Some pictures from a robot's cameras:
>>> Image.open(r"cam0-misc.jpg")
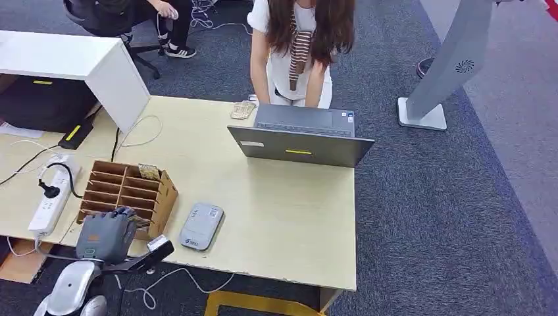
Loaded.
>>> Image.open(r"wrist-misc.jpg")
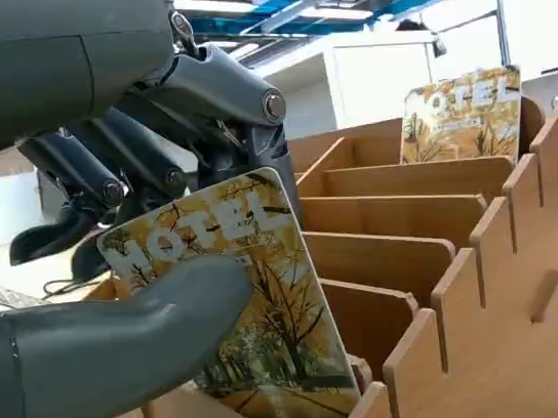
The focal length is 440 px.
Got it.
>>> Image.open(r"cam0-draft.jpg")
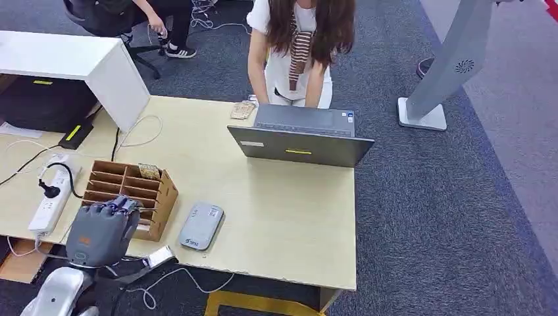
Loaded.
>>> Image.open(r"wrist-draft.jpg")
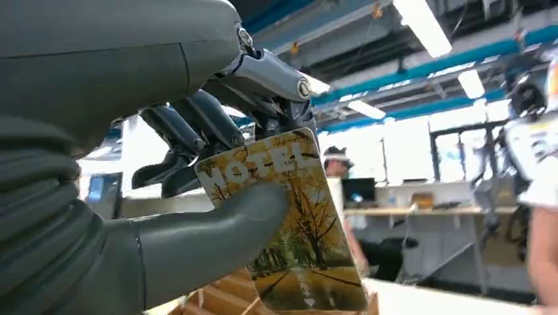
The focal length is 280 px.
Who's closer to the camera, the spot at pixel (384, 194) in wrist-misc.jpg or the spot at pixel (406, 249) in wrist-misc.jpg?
The spot at pixel (406, 249) in wrist-misc.jpg
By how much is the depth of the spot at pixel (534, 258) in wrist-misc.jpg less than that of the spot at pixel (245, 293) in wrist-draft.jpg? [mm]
166mm
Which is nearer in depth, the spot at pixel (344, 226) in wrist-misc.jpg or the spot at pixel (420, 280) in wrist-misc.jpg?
The spot at pixel (420, 280) in wrist-misc.jpg
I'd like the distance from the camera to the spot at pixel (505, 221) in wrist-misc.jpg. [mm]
Around 134mm
